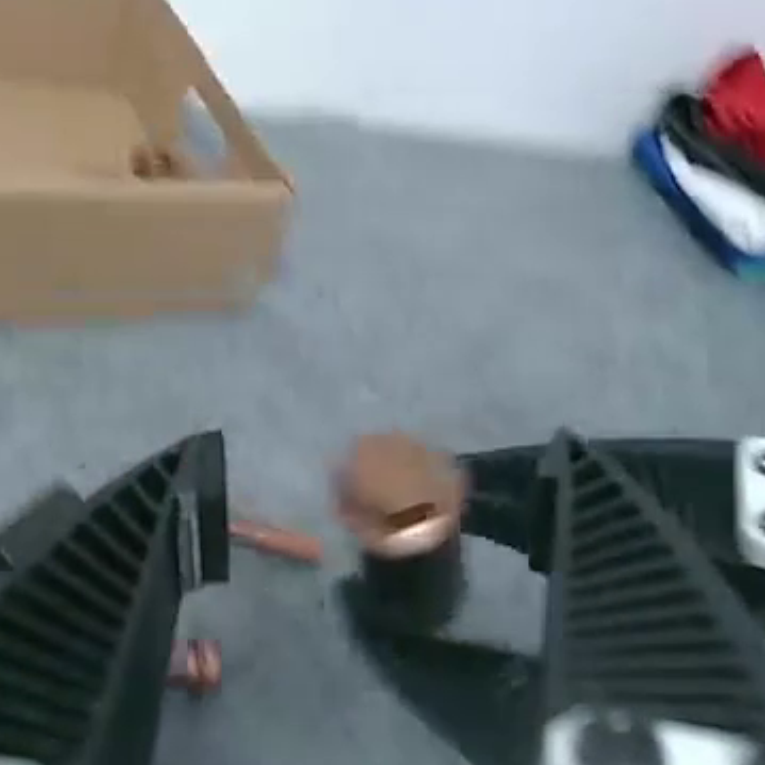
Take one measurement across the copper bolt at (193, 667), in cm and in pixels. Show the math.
True size ≈ 1.5 cm
Edges: (193, 640), (193, 693)
Apparent size = 693 - 640 = 53 px
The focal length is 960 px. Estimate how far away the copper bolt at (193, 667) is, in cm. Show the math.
Distance from the camera = focal length * true size / apparent size = 960 * 1.5 / 53 = 27.2 cm
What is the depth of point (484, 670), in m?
0.15
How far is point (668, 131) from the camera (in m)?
0.70
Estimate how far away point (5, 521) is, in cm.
31.5
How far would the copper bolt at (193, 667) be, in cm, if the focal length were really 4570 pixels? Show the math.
Distance from the camera = focal length * true size / apparent size = 4570 * 1.5 / 53 = 129.3 cm
